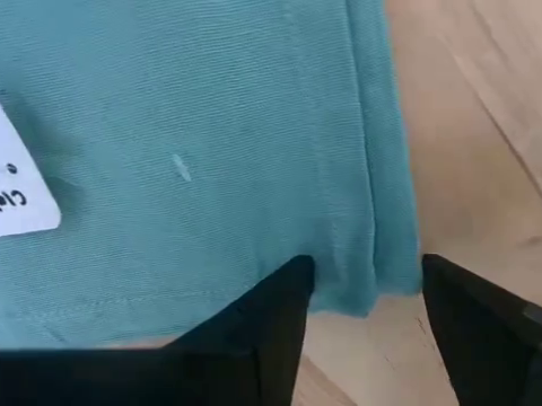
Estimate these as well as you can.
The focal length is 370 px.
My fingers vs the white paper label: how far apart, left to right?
Just about 0.091 m left.
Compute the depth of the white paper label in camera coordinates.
It's about 0.092 m away.
